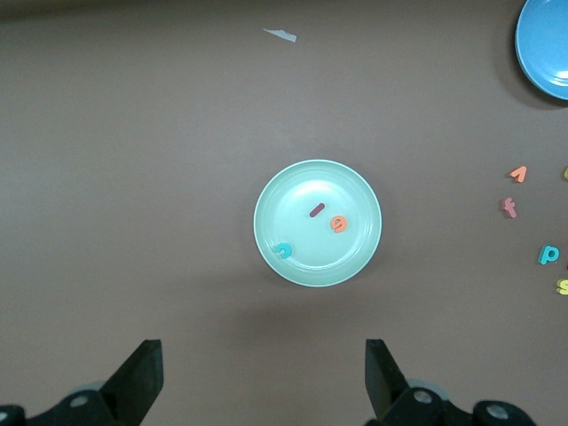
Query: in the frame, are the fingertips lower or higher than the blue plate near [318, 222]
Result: Lower
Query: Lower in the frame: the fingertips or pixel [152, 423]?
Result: Pixel [152, 423]
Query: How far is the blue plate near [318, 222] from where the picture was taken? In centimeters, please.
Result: 54.8 cm
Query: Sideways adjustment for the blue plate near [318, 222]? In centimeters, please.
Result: Right by 5.9 cm
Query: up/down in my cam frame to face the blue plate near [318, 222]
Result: Up
